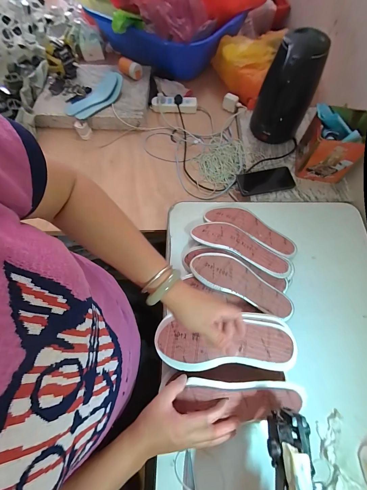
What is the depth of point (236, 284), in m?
0.506
